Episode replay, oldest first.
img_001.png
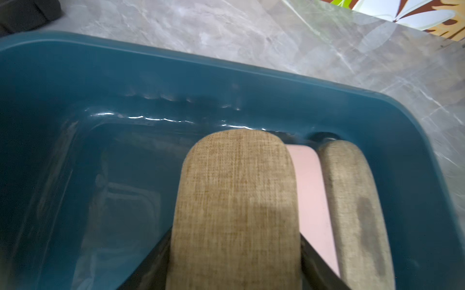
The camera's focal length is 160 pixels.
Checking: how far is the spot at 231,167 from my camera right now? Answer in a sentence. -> I'd say 7.8 cm.
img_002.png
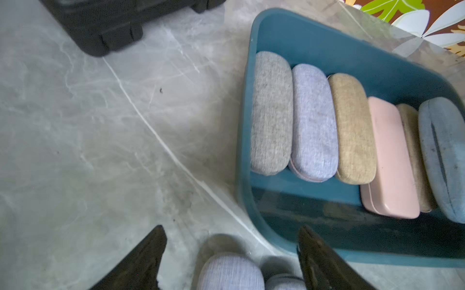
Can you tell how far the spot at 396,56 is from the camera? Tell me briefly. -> Estimated at 23.8 cm.
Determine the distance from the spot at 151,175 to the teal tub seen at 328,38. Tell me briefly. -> Estimated: 27.7 cm.
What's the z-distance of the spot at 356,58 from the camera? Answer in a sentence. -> The camera is 24.2 cm from the spot at 356,58.
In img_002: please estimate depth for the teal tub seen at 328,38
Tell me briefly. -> 22.1 cm or so.
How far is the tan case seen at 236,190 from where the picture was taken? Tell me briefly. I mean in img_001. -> Close to 7.4 cm.
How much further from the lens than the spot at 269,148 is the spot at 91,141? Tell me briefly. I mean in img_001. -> By about 6.5 cm.
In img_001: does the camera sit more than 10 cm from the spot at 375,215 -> Yes.
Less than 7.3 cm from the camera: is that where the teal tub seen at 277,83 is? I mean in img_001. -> No.
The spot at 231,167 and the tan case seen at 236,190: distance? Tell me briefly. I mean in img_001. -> Roughly 1.0 cm.
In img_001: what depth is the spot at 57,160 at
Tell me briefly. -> Maybe 13.5 cm.
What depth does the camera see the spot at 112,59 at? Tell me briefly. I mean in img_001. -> 11.5 cm or so.
